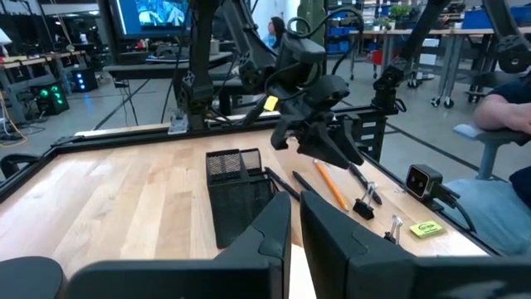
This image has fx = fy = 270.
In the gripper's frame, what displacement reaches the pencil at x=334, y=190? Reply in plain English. Measured from the fingertips in gripper coordinates, the pencil at x=334, y=190 lies 10.7cm right, 17.0cm down and 32.6cm forward.
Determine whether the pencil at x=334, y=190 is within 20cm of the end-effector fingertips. Nope
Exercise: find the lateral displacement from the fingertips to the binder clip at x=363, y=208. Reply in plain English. The lateral move that lines the hand up with the binder clip at x=363, y=208 is 13.7cm right.
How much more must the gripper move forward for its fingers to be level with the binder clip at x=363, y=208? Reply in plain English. Moving straight along its axis, the tool tip reaches the level of the binder clip at x=363, y=208 after 26.2cm.
